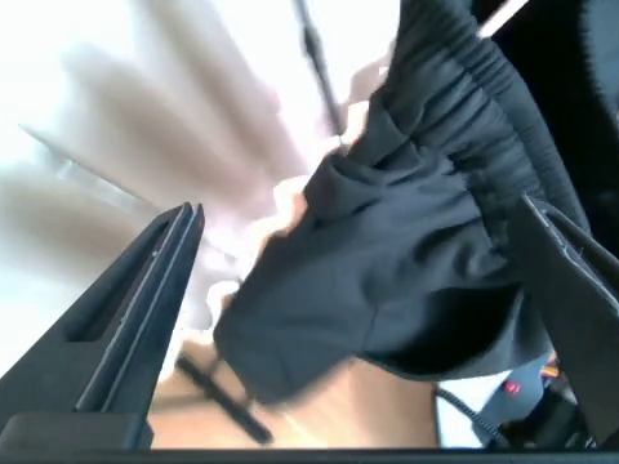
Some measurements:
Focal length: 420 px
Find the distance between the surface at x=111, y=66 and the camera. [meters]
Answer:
0.74 meters.
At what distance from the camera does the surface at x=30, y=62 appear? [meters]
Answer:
0.65 meters.
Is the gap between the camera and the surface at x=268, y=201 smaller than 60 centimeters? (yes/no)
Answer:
No.
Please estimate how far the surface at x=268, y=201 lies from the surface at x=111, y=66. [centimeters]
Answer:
76 centimeters.
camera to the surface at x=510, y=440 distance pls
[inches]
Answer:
36 inches.
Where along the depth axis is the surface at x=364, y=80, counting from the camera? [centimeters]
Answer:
149 centimeters.
